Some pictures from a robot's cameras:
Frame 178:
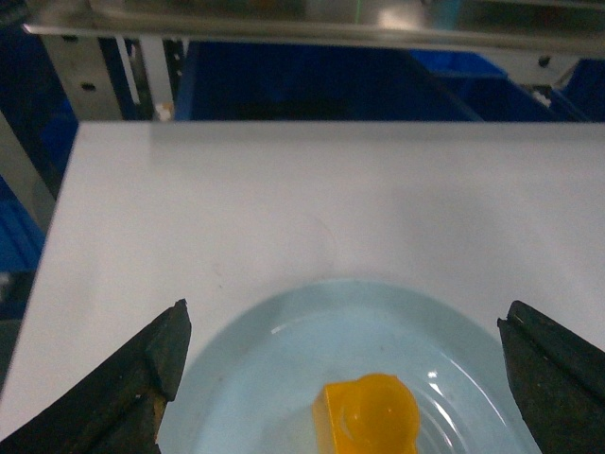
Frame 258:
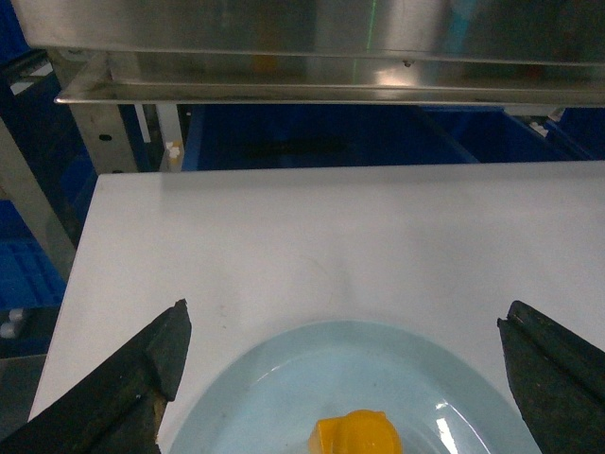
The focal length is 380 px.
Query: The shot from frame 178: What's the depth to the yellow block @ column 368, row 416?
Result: ~12.5 cm.
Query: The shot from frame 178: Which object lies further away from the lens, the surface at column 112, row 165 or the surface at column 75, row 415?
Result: The surface at column 112, row 165.
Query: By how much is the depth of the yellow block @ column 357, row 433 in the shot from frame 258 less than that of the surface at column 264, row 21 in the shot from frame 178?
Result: 9.4 cm.
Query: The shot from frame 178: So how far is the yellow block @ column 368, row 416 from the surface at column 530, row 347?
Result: ~5.9 cm.
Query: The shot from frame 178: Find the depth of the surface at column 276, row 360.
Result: ~18.4 cm.
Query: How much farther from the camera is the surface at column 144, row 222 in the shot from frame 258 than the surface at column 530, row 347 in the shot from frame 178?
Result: 18.7 cm.
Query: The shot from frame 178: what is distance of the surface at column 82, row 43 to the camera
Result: ~32.7 cm.
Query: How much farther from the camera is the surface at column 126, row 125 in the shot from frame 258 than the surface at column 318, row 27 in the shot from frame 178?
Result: 14.1 cm.
